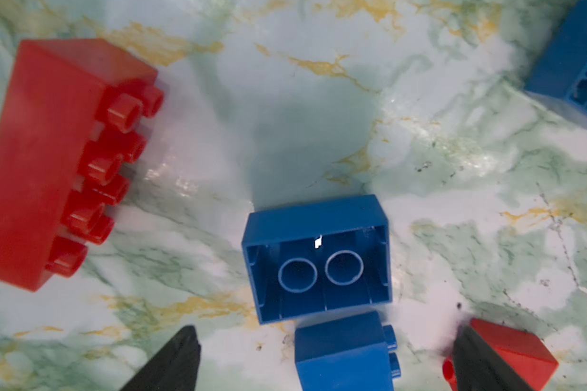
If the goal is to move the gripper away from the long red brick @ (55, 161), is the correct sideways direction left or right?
right
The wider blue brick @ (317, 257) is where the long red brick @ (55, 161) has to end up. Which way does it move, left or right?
right
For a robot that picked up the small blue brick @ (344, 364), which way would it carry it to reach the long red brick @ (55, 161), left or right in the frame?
left
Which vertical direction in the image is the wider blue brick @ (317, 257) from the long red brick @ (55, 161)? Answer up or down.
down
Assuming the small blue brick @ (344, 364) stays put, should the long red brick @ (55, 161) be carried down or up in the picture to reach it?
down
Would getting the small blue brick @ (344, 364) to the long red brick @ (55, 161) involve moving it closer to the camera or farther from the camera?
closer
